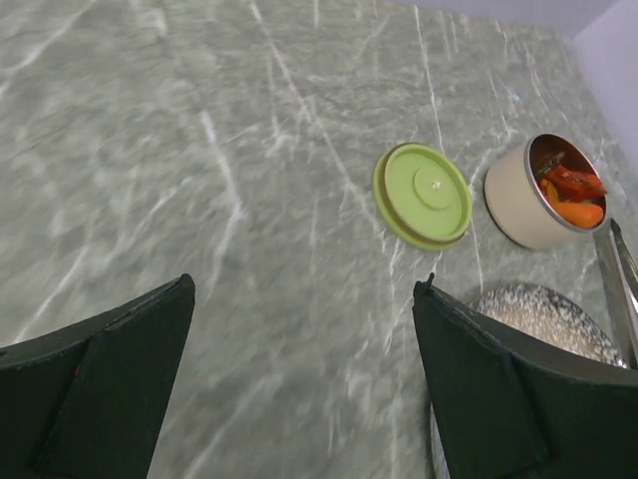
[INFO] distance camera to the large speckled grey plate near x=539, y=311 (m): 0.394
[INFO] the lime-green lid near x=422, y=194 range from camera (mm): 383
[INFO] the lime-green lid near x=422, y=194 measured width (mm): 107
